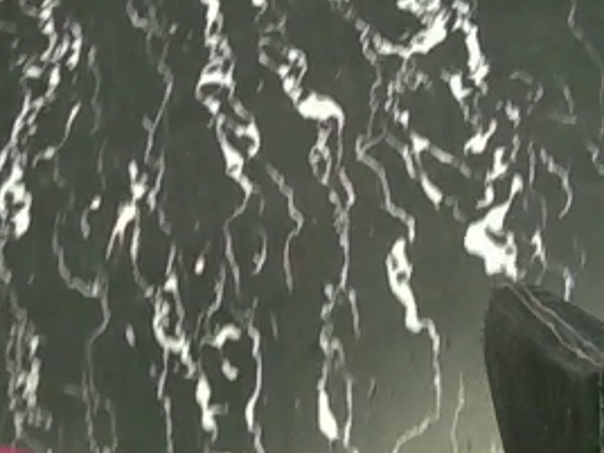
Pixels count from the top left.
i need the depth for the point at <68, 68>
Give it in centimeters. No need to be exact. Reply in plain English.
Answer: Measured from the camera, the point at <68, 68> is 62 cm away.
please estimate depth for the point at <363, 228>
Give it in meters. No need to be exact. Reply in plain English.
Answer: The point at <363, 228> appears at a camera distance of 0.52 m.
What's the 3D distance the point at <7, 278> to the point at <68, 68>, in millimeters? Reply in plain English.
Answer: A straight line from the point at <7, 278> to the point at <68, 68> would be 155 mm long.
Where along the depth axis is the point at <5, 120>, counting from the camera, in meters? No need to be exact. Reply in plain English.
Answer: From where the picture was taken, the point at <5, 120> is about 0.62 m away.
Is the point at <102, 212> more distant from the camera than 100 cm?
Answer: no
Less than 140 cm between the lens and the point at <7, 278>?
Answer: yes
